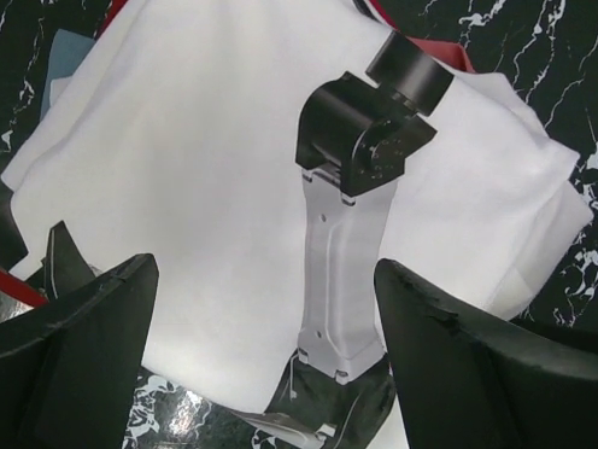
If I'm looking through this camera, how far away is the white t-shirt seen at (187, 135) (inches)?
8.2 in

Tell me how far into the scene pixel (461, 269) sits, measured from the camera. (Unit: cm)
24.7 cm

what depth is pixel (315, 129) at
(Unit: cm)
22.7 cm

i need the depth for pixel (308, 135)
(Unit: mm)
227 mm

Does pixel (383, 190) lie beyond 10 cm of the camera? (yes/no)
Yes

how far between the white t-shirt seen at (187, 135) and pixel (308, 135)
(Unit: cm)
5.8 cm

